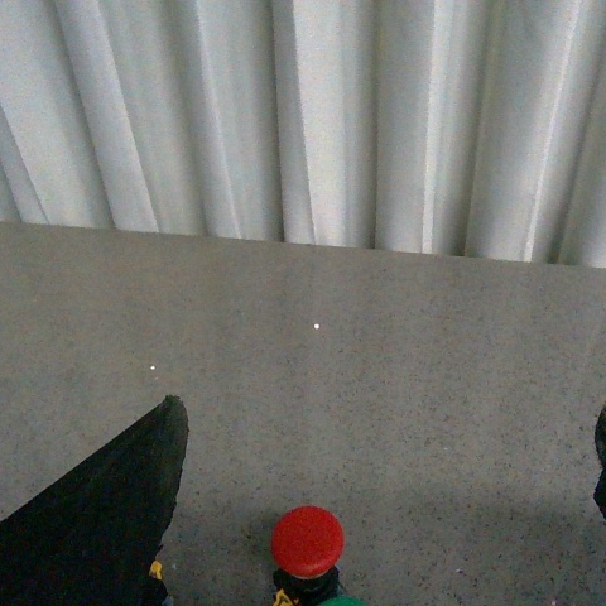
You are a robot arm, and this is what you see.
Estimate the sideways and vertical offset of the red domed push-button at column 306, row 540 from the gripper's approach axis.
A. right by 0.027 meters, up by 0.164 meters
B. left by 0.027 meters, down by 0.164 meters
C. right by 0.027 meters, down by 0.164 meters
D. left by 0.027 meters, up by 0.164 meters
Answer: B
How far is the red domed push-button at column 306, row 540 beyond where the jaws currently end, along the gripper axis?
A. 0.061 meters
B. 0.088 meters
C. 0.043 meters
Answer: B
